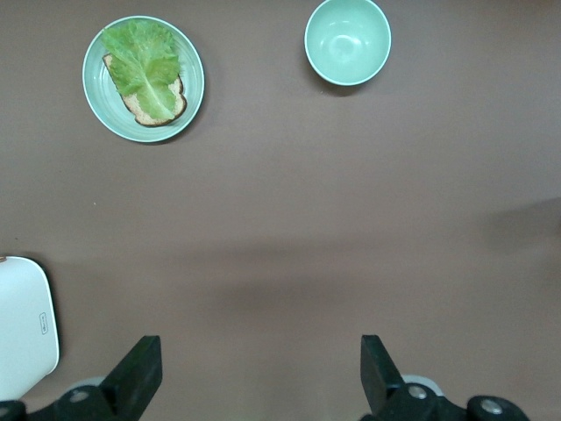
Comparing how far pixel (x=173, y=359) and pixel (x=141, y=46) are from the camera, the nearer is pixel (x=141, y=46).
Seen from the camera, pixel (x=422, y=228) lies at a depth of 622 millimetres.
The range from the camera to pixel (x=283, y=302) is 639 millimetres.
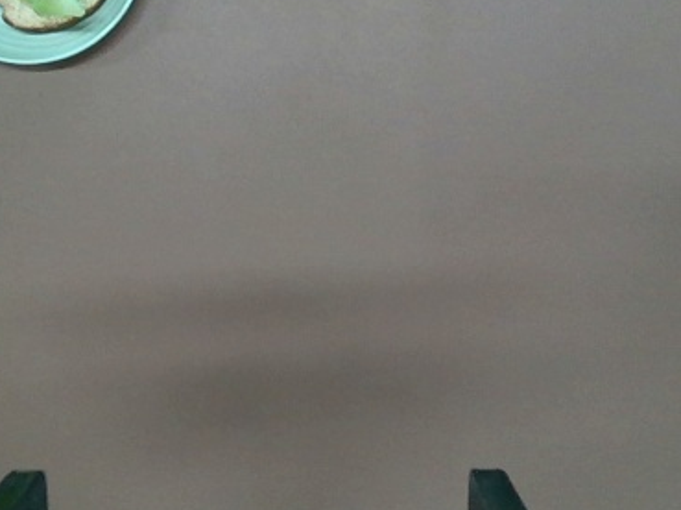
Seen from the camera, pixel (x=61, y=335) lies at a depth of 627 millimetres.
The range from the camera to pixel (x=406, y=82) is 604 millimetres.
